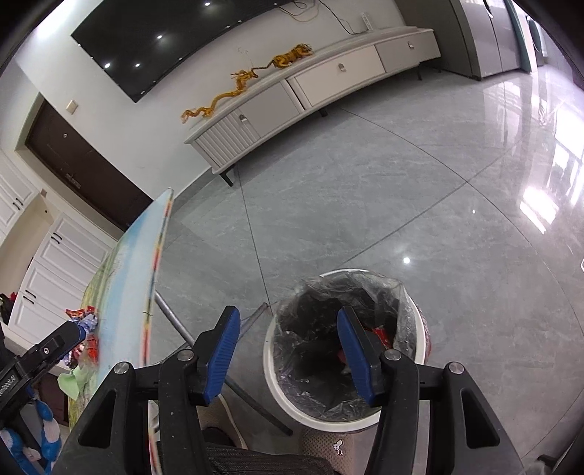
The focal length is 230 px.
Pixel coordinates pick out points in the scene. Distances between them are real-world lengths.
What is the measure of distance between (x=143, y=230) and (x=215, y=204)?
95.9cm

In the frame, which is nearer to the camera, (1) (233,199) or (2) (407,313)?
(2) (407,313)

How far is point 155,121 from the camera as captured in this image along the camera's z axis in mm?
1142

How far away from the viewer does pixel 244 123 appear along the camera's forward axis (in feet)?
3.608

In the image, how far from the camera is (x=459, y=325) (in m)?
0.403

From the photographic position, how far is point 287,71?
0.968m

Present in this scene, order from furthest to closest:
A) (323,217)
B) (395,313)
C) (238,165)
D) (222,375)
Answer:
(238,165), (323,217), (395,313), (222,375)

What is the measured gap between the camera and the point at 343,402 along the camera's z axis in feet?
0.777

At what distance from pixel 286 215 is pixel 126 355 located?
2.575 feet

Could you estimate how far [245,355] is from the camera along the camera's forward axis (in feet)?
2.120

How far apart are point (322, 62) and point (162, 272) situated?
1541mm

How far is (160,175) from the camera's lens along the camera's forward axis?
55.67 inches

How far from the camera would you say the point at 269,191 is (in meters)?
1.090

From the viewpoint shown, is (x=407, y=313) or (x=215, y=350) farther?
(x=407, y=313)

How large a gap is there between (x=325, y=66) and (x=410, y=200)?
90.1cm

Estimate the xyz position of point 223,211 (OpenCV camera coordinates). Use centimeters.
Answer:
(-37.3, -14.5, 120.7)

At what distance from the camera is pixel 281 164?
1182 millimetres

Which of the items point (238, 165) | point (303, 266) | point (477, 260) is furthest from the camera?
point (238, 165)

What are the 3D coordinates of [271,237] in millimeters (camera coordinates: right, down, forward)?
(-82, 1, 896)

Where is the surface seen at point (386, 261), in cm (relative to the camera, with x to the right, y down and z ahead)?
(26.8, 6.4, 60.4)

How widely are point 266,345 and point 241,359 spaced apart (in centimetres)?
39.1

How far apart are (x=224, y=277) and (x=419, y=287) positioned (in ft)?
2.379

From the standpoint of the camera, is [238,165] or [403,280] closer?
[403,280]
